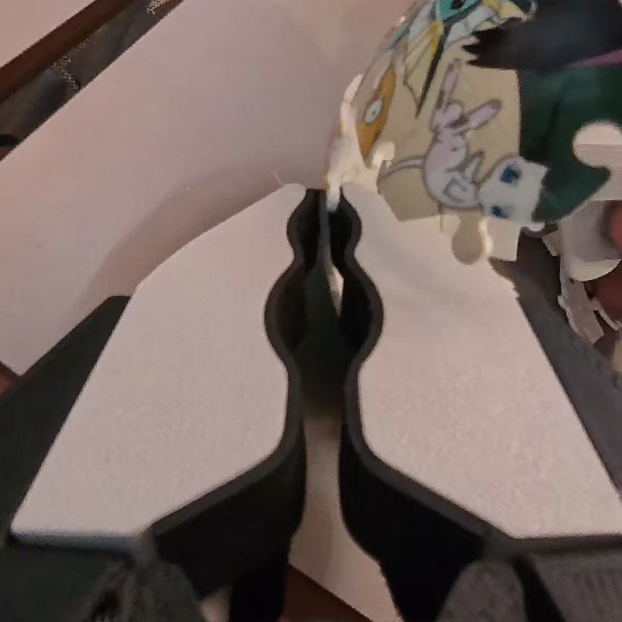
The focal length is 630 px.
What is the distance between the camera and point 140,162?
0.457 feet

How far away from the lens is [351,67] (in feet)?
0.683

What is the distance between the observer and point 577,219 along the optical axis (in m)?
0.194

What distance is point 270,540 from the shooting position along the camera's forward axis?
7.9 cm

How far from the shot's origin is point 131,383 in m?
0.082

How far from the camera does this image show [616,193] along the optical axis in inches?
6.90
